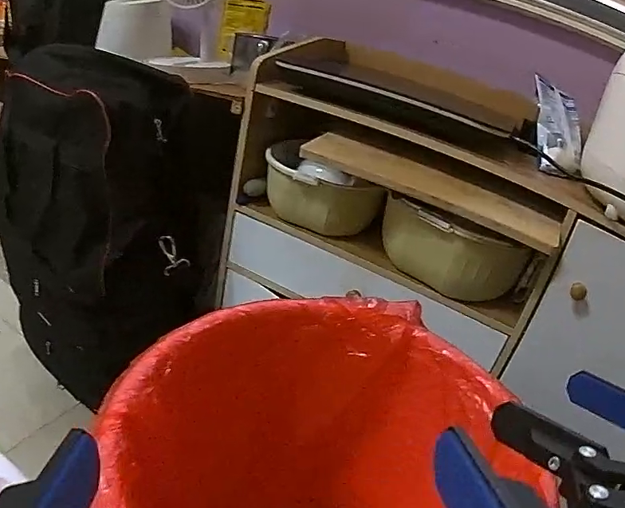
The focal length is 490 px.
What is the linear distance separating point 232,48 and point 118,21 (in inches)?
9.35

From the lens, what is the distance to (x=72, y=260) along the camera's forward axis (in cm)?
77.9

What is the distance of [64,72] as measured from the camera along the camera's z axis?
70.5cm

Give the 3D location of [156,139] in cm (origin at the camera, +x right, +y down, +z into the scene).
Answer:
(-23.9, -18.3, 72.7)

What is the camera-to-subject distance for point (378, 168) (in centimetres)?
64.0

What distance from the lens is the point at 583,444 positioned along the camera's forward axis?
15.6cm

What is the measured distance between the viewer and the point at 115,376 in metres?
0.88

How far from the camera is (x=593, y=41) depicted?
71.9 centimetres

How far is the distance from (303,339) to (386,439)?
0.12 m

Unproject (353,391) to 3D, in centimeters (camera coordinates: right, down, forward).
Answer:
(3.2, 10.4, 36.4)

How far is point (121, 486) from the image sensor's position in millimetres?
196

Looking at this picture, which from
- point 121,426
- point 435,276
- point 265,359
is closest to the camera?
point 121,426

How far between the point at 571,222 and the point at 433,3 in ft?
1.72

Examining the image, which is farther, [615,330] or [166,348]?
[615,330]

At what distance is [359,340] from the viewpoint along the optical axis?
0.35 meters

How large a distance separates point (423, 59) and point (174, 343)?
0.80 m

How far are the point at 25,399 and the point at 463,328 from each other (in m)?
0.94

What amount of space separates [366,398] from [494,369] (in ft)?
1.28

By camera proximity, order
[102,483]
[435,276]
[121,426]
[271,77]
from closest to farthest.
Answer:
1. [102,483]
2. [121,426]
3. [435,276]
4. [271,77]

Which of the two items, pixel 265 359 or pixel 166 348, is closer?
pixel 166 348

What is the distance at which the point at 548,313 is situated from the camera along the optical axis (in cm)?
59.9

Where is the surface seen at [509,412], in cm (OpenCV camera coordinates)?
(8.2, 6.3, 18.3)

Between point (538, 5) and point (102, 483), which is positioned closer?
point (102, 483)
